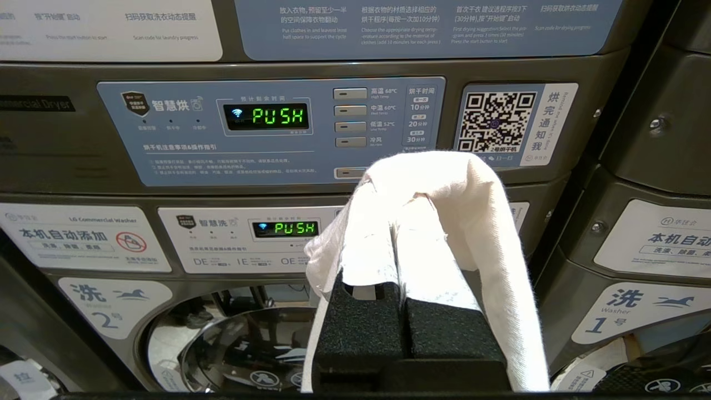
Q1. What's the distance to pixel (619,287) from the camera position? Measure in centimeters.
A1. About 46.2 centimeters

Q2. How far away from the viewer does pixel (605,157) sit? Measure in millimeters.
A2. About 399 millimeters

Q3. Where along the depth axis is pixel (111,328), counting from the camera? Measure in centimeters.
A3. About 53.5 centimeters

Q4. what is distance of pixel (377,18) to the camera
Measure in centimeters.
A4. About 26.0 centimeters

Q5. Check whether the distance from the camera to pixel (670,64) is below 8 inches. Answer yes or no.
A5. No

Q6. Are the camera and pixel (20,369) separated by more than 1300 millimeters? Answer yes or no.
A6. No

